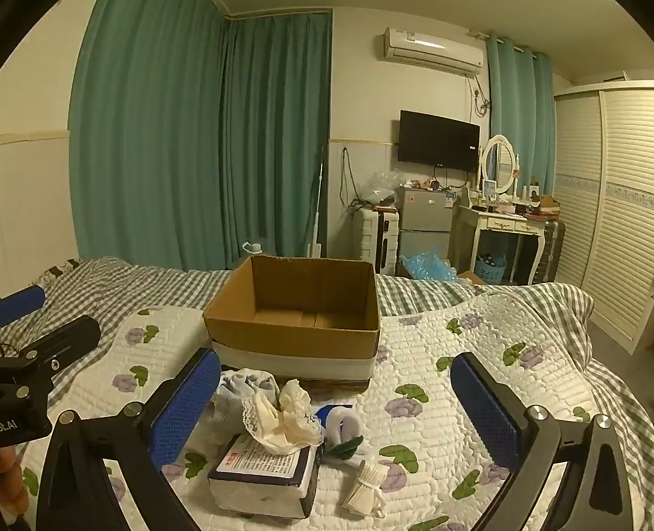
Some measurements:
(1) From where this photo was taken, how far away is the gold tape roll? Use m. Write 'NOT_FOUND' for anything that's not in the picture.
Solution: NOT_FOUND
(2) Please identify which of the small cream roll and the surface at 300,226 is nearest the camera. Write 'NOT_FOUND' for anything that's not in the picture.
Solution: the small cream roll
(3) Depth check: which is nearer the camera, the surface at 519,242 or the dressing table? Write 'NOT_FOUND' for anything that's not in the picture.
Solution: the dressing table
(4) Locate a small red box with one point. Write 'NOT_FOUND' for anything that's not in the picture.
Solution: NOT_FOUND
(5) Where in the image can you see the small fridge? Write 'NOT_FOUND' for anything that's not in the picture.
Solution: 424,230
